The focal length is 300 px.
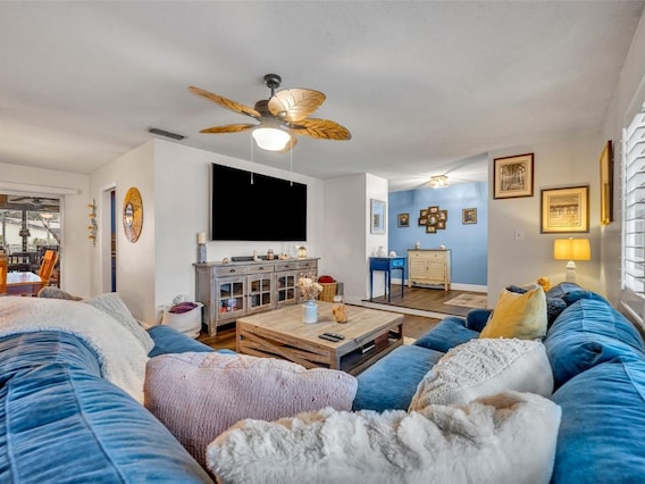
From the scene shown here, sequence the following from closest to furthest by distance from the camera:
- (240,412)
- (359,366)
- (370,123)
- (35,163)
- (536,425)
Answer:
(536,425), (240,412), (359,366), (370,123), (35,163)

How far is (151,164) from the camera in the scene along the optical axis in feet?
11.3

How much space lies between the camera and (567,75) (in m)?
2.01

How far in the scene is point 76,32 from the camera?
1.67 m

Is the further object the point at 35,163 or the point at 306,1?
the point at 35,163

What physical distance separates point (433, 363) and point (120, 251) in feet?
13.8

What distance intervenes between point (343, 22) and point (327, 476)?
6.09 feet

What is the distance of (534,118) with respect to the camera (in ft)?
8.86

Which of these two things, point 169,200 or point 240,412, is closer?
point 240,412

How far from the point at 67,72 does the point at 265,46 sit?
55.3 inches

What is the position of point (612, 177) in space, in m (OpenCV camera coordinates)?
(2.11, -0.47, 2.11)

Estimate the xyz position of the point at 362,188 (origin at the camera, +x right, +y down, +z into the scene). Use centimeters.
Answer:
(70, -92, 509)

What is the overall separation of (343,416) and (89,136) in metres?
4.05

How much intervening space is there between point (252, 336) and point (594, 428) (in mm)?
2236

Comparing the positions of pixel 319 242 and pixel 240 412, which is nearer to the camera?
pixel 240 412

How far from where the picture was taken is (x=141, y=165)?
363cm

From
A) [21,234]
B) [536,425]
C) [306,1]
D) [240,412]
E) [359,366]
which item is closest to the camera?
[536,425]

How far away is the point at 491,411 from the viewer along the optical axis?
480mm

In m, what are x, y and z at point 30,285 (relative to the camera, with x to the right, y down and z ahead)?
(-3.29, 0.49, 3.47)

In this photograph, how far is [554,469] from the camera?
46 cm

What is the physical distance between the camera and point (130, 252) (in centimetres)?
391

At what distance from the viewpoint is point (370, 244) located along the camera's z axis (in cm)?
521

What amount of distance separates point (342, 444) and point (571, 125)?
146 inches
